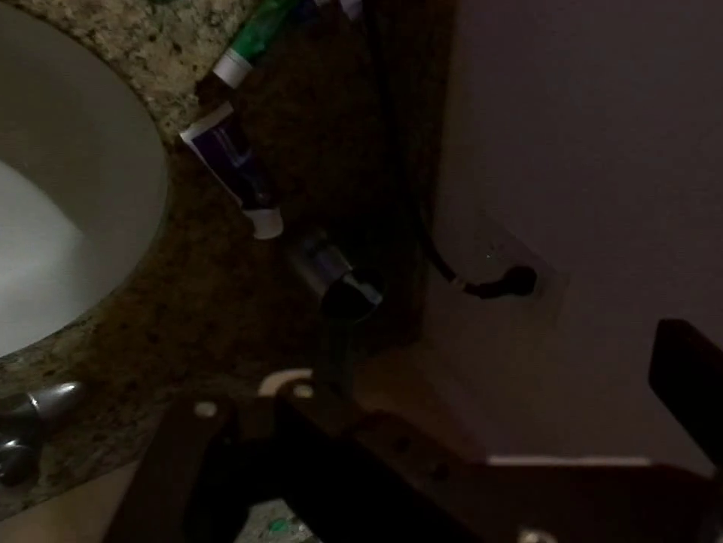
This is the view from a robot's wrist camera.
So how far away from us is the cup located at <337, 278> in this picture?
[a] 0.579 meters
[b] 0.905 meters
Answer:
[a]
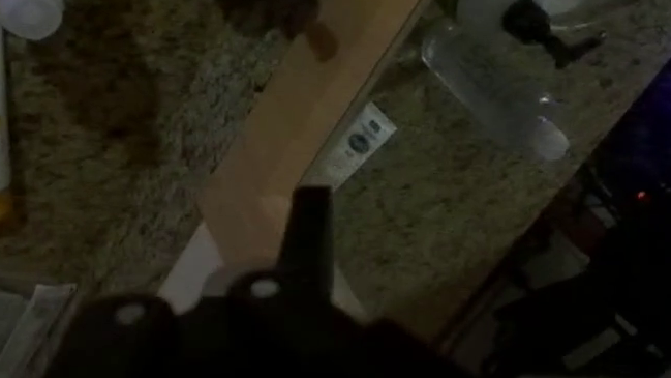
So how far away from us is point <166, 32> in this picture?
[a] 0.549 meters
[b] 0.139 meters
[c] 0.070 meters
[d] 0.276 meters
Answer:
[a]
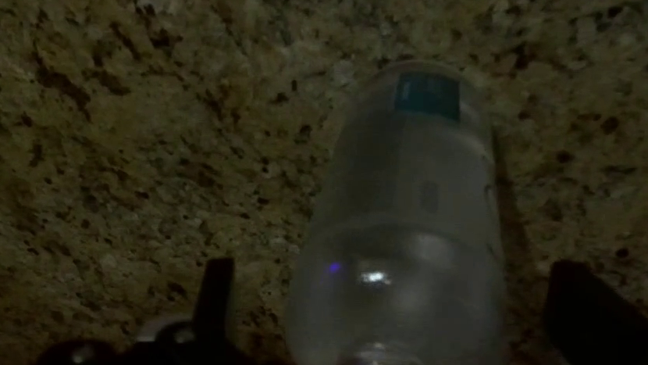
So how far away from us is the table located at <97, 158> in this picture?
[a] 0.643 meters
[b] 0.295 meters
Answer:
[b]
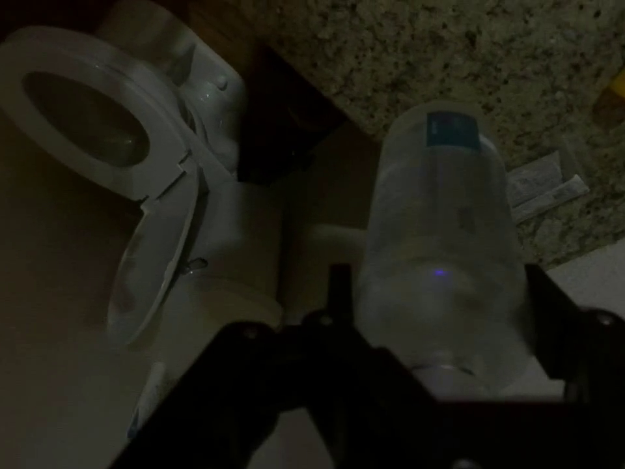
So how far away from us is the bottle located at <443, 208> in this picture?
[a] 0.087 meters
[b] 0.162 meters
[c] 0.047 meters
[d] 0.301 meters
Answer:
[b]
